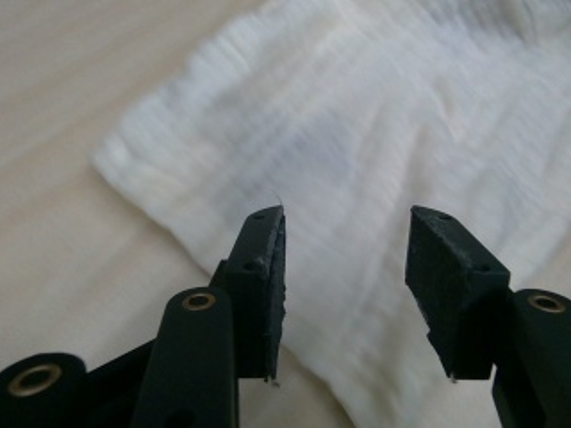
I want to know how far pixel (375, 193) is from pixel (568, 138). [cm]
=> 11.1
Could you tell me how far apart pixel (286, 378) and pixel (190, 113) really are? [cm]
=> 12.7
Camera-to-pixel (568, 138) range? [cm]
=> 18.9
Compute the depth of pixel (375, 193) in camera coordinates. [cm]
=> 17.3
